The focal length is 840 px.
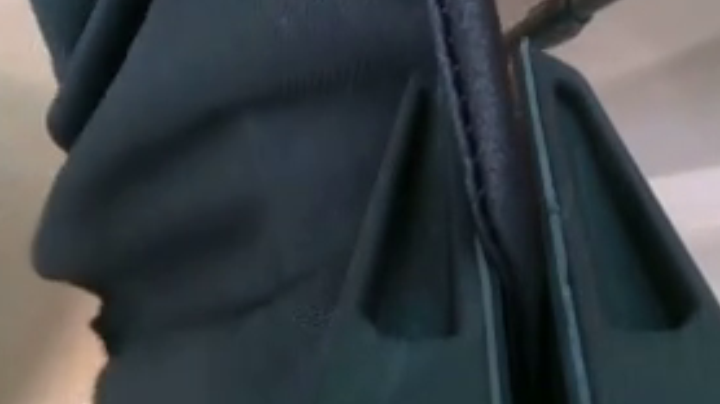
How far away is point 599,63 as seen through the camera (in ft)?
3.12

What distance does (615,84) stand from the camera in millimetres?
944

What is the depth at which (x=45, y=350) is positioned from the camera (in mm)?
1190

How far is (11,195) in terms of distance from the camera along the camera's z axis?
46.96 inches

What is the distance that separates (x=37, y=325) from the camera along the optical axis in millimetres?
1188
